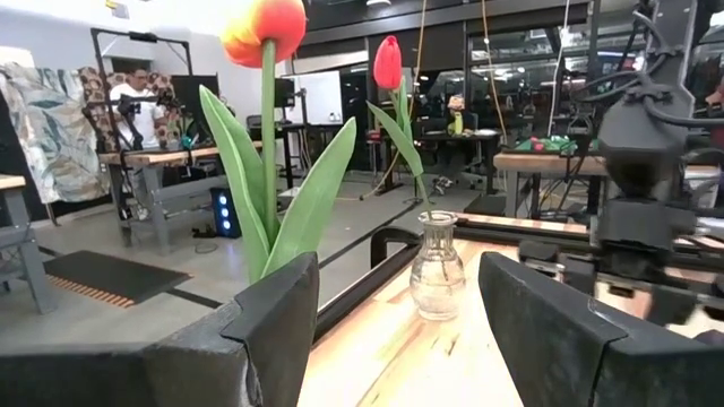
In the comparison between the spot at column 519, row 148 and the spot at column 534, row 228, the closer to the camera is the spot at column 534, row 228.
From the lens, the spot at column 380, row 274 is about 0.59m away.
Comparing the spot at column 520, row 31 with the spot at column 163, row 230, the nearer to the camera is the spot at column 163, row 230.
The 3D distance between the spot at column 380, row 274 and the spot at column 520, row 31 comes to 5.02m.
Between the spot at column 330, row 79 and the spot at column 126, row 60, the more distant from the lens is the spot at column 330, row 79.
